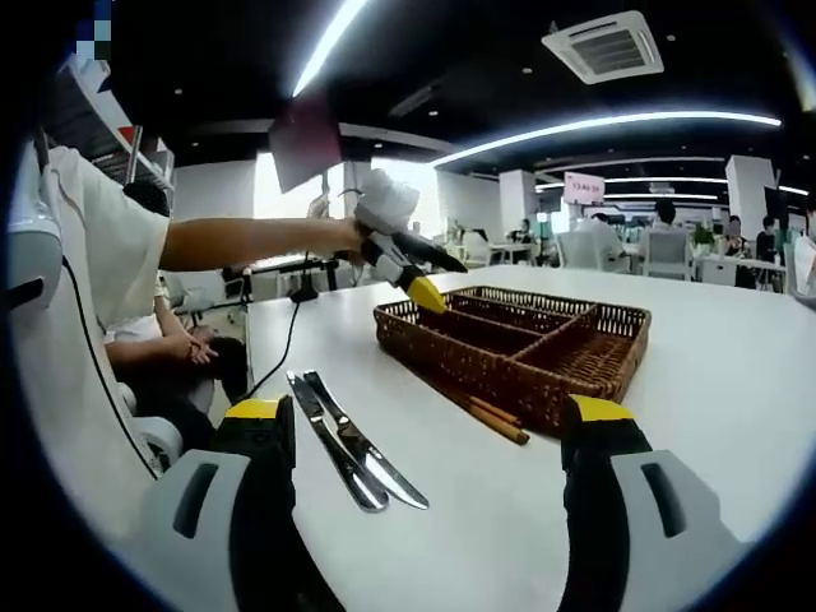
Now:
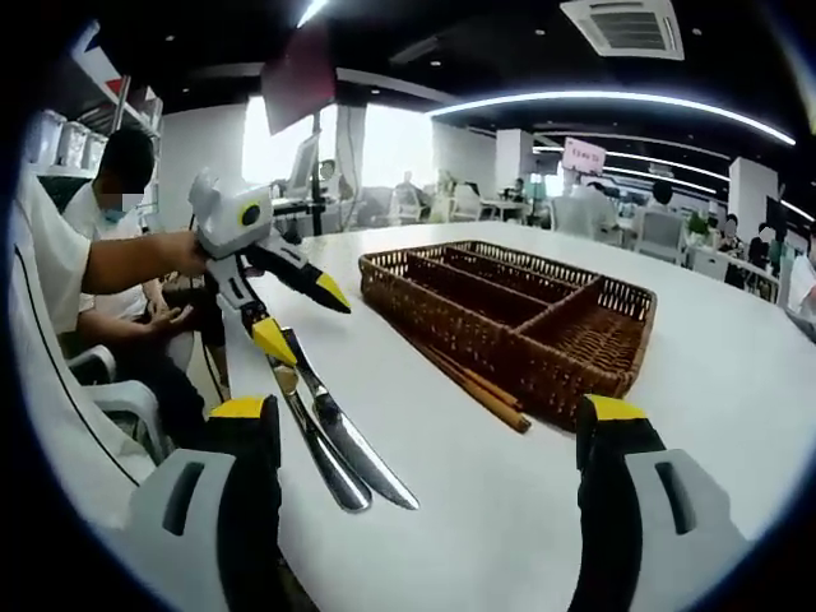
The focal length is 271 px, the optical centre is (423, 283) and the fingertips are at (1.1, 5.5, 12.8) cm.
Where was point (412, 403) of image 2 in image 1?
[424, 427]
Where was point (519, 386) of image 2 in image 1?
[519, 407]
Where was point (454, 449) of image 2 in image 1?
[460, 461]
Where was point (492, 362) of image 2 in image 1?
[494, 389]
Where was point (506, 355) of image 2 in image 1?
[505, 380]
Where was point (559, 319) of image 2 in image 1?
[554, 347]
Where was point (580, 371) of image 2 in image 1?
[567, 386]
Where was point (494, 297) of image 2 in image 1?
[501, 335]
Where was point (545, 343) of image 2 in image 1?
[537, 366]
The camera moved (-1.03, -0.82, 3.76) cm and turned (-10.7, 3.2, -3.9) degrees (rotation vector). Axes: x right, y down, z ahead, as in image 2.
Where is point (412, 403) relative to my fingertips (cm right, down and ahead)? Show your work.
Same point in image 1: (424, 427)
Lens distortion: too large to triangulate
Depth by eye: about 18.5 cm
Right of the camera: about -0.8 cm
Down from the camera: about 8.9 cm
Offset = (right, down, depth) - fingertips = (-0.8, 8.9, 18.5) - (1.1, 5.5, 12.8) = (-1.9, 3.4, 5.7) cm
Between the fingers? no
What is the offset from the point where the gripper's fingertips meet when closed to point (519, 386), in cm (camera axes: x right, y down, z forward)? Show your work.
Same point in image 1: (519, 407)
Lens distortion: too large to triangulate
Depth by eye: about 18.6 cm
Right of the camera: about 7.3 cm
Down from the camera: about 7.9 cm
Offset = (right, down, depth) - fingertips = (7.3, 7.9, 18.6) - (1.1, 5.5, 12.8) = (6.2, 2.4, 5.8) cm
Between the fingers? no
